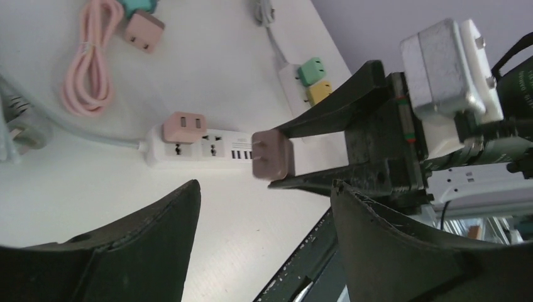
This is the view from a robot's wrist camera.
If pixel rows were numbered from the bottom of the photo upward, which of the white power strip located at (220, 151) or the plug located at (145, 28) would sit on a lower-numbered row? the white power strip
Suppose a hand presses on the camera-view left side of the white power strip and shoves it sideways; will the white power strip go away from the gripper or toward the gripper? toward the gripper
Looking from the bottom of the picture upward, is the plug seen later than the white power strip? yes
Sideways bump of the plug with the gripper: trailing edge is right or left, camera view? right
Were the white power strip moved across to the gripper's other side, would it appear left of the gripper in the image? no
